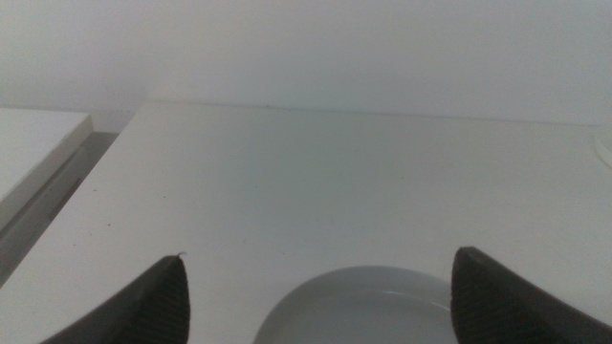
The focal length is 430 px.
### Is it the grey-blue bowl at (359, 308) or the surface at (13, 248) that's closer to the camera? Tell me briefly.
The grey-blue bowl at (359, 308) is closer to the camera.

### Would you say the surface at (553, 121) or the surface at (102, 210) is farther from the camera? Tell me briefly.
Farther: the surface at (553, 121)

### Say which is more distant from the camera: the surface at (252, 53) or the surface at (310, 182). Tell me briefly.
The surface at (252, 53) is deeper.

### Is the surface at (147, 252) farther from the camera than the surface at (476, 105), or is it the other way around? Tell me briefly.
The surface at (476, 105) sits farther back.

### What distance is there between the surface at (102, 210) and the grey-blue bowl at (359, 308)? Tell me briefly.
About 25.2cm, straight-line.

